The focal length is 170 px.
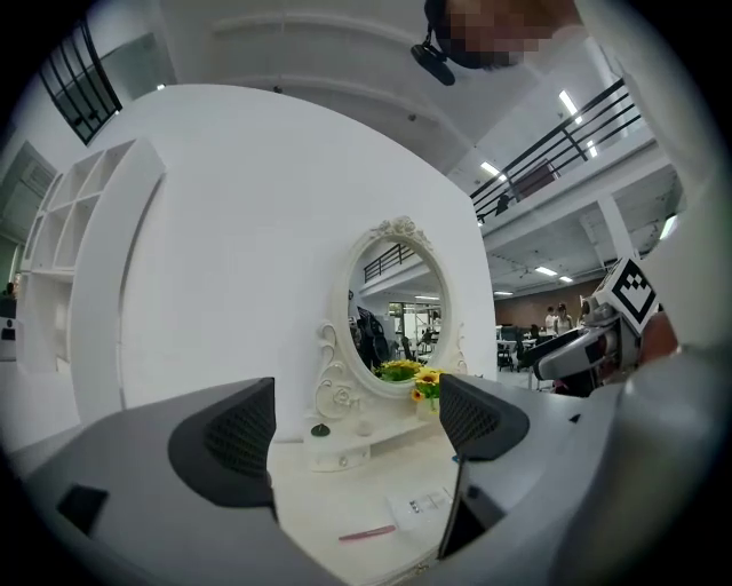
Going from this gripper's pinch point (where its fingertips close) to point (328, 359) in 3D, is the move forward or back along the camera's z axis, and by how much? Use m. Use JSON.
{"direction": "forward", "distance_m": 0.400}

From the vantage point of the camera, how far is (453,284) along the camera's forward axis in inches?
28.98

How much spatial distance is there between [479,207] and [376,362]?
407.4cm

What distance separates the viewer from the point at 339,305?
0.542m

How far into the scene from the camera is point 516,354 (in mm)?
3647

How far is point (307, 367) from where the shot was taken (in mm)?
517

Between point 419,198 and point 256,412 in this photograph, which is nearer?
point 256,412

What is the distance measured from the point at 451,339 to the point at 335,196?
0.772 meters

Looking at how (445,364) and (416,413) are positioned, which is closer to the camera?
(416,413)

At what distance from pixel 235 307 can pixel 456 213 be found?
1224mm

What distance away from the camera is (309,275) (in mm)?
563

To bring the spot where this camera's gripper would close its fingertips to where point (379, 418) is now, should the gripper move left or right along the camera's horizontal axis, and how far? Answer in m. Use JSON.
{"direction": "right", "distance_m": 0.044}

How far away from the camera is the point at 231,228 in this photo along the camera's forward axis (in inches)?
21.23

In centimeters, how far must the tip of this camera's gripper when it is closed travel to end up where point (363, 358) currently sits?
47.8

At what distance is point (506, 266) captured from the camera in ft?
11.205

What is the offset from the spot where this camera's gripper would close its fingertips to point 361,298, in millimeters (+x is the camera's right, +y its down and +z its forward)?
(-14, -36, 485)

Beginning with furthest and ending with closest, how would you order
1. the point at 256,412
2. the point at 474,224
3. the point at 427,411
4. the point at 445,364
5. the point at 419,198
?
the point at 474,224 > the point at 419,198 > the point at 445,364 > the point at 427,411 > the point at 256,412

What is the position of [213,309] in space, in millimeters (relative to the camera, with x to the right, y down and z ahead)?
(-528, 58, 492)

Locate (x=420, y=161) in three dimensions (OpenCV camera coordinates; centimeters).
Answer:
(37.1, -86.0, 93.9)

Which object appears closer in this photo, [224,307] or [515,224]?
[224,307]

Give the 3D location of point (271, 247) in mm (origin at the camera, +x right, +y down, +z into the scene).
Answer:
(-328, -162, 564)

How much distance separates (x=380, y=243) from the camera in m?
0.654

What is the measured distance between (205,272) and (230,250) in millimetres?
128

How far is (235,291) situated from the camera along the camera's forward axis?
523 mm

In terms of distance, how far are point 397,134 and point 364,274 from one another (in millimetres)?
4926

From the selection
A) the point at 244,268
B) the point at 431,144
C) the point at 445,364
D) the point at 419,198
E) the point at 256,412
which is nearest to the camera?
the point at 256,412

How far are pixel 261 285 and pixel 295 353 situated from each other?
0.851 ft
